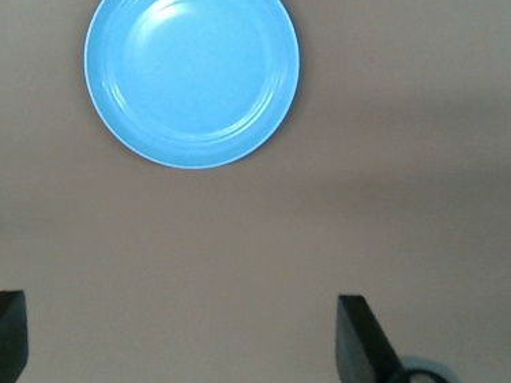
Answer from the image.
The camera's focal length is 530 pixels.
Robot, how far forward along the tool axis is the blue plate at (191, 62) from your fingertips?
13.8 in.
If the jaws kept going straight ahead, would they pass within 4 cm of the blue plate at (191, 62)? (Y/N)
N.
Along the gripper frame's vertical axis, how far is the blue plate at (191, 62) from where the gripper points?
2.8 in up.
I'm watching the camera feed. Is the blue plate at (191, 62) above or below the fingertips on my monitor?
Above.
